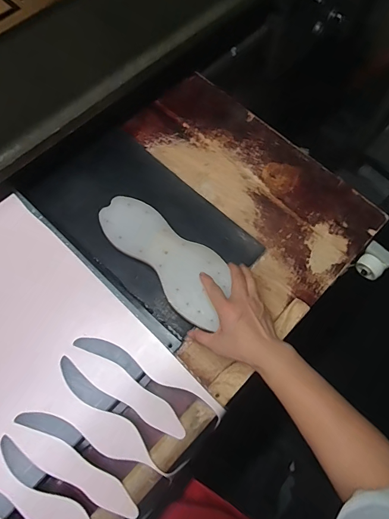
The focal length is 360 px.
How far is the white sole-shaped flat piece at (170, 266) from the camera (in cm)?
55.4
